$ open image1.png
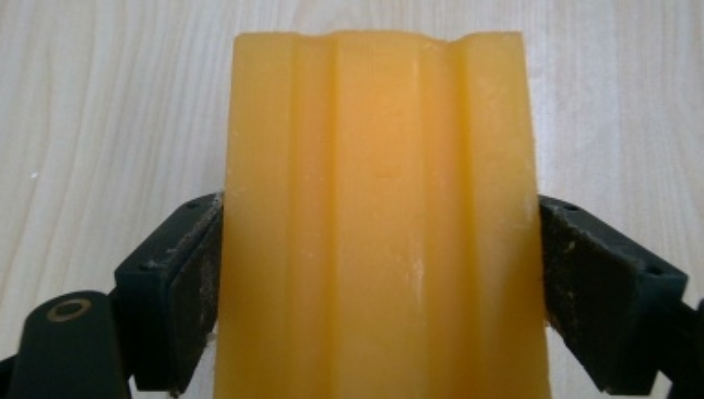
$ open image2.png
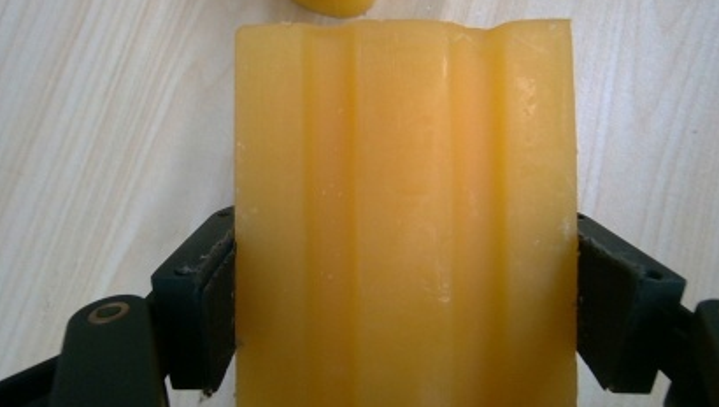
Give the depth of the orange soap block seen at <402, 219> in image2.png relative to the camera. 7.3 cm
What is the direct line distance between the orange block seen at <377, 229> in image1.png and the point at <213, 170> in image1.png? 12.4 cm
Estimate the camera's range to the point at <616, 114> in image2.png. 15.4 cm
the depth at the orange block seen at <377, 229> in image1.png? 7.6 cm
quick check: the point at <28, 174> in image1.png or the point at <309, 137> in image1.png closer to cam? the point at <309, 137> in image1.png
